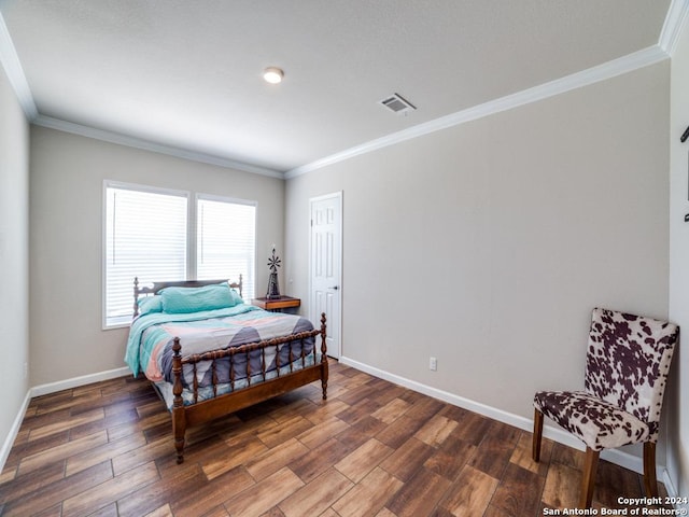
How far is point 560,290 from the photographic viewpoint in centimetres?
228

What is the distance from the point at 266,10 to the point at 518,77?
71.5 inches

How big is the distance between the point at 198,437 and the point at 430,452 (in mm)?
1761

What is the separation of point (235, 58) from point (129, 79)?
94cm

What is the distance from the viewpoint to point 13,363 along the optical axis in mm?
2322

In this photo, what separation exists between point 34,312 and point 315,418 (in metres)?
2.96

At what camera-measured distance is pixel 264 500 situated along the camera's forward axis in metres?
1.73

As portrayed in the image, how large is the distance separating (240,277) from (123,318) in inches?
57.2

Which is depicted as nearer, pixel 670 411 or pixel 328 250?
pixel 670 411

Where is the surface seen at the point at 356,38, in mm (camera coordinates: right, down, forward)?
(77, -1372, 1869)

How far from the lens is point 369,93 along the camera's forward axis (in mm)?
2490

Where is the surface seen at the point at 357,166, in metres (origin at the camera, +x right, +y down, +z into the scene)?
(0.17, -1.16, 3.78)

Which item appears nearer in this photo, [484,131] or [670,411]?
[670,411]

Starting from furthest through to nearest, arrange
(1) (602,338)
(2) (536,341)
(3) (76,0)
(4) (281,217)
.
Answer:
(4) (281,217) → (2) (536,341) → (1) (602,338) → (3) (76,0)

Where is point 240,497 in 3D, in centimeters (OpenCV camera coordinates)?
(-61, 140, 176)

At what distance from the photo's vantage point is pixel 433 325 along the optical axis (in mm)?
3029

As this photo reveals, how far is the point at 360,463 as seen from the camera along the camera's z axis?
2.05 meters

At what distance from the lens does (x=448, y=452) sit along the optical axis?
2.17 m

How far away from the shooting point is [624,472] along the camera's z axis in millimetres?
1967

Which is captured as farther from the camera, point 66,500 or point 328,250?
point 328,250

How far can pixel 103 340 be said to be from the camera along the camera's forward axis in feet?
11.1

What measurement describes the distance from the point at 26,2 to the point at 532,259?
3.60 meters

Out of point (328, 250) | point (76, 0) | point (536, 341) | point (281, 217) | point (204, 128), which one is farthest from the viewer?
point (281, 217)
